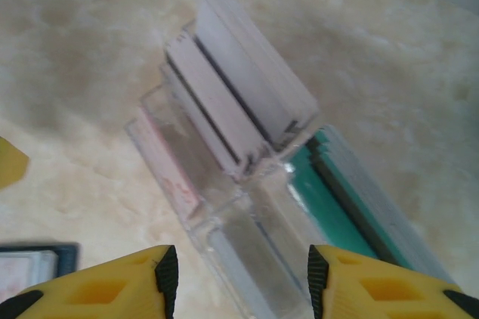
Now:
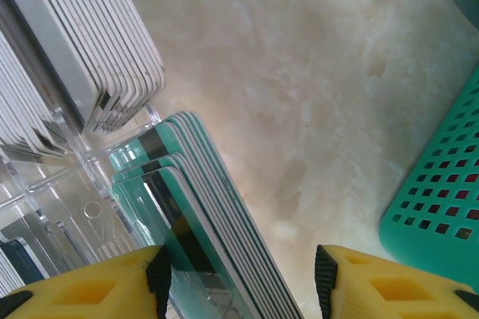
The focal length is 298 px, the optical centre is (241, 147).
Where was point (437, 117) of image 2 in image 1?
out of view
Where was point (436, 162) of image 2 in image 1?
out of view
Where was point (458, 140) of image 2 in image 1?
out of view
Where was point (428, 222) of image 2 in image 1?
out of view
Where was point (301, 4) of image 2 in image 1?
[386, 63]
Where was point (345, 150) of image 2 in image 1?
[450, 159]
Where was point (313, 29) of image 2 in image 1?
[399, 77]
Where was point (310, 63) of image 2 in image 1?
[403, 100]
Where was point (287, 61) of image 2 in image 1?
[384, 102]
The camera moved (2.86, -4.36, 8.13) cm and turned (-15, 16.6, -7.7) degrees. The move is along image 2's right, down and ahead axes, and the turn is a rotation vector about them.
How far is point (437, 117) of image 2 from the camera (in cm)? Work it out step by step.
Match in image 1: out of view, so can't triangulate
Estimated depth ~ 22.3 cm
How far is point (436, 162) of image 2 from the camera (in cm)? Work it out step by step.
Match in image 1: out of view, so can't triangulate
Estimated depth ~ 19.3 cm
